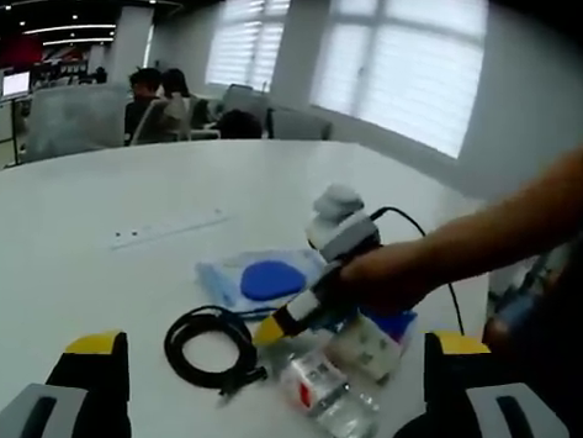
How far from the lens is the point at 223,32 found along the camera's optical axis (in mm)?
3280

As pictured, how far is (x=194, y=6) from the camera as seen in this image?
361.8cm

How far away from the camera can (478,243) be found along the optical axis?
189mm

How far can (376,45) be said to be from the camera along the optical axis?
1.943m

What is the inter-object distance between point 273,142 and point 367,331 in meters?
1.050

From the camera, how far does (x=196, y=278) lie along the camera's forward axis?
1.237ft

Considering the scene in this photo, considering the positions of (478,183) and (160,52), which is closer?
(478,183)

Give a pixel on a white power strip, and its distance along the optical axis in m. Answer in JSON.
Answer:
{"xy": [170, 228], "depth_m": 0.467}

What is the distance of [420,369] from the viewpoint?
301mm

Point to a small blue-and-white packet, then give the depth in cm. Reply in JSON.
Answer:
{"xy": [380, 341], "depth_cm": 29.1}

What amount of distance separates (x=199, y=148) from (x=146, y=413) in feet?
2.882

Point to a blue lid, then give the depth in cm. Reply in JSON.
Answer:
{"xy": [263, 279], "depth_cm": 38.8}

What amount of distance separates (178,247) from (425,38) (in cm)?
240.5

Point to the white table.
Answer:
(53, 269)

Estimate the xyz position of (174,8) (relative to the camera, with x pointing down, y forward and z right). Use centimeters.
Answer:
(-415.4, 350.9, -231.9)

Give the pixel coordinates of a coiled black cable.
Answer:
[207,346]

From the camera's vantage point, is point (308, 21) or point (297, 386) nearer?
point (297, 386)

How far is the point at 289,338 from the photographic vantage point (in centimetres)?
32.3

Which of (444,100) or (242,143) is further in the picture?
(444,100)

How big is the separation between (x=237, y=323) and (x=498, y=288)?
2.215 meters

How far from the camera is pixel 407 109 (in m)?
1.951

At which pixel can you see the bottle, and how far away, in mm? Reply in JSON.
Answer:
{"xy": [330, 399], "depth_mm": 240}

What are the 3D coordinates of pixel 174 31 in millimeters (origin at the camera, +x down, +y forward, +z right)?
(-3710, 3817, -2332)
